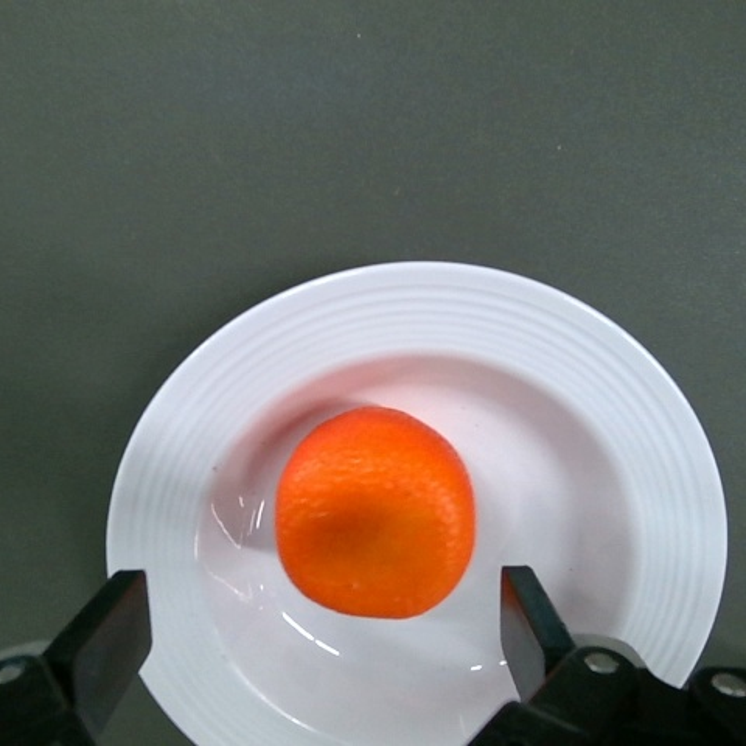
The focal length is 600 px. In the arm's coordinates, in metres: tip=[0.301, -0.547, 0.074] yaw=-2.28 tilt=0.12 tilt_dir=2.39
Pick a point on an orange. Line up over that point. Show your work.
Orange: at (376, 498)
Where the gripper would land: (331, 574)
Error right in the image ≈ 0.014 m
Error up in the image ≈ 0.024 m
Image right, in the arm's axes = (cos(yaw), sin(yaw)) = (cos(-2.28), sin(-2.28)) = (-0.651, -0.759)
Image up, in the arm's axes = (-sin(yaw), cos(yaw)) = (0.759, -0.651)
Move = error right × image right + error up × image up = 0.014 × (-0.651, -0.759) + 0.024 × (0.759, -0.651) = (0.009, -0.026) m
Target = tip + move = (0.301, -0.547) + (0.009, -0.026) = (0.310, -0.573) m
Length of the move = √(0.009² + (-0.026)²) = 0.028 m
Lined up already (within 0.02 m)? 0.028 ≥ 0.02, so no
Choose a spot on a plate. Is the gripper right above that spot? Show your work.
Plate: at (583, 446)
Where the gripper would land: (331, 574)
Error right in the image ≈ 0.089 m
Error up in the image ≈ 0.025 m
Image right, in the arm's axes = (cos(yaw), sin(yaw)) = (cos(-2.28), sin(-2.28)) = (-0.651, -0.759)
Image up, in the arm's axes = (-sin(yaw), cos(yaw)) = (0.759, -0.651)
Move = error right × image right + error up × image up = 0.089 × (-0.651, -0.759) + 0.025 × (0.759, -0.651) = (-0.039, -0.084) m
Target = tip + move = (0.301, -0.547) + (-0.039, -0.084) = (0.262, -0.631) m
Length of the move = √((-0.039)² + (-0.084)²) = 0.093 m
Lined up (within 0.02 m)? 0.093 ≥ 0.02, so no
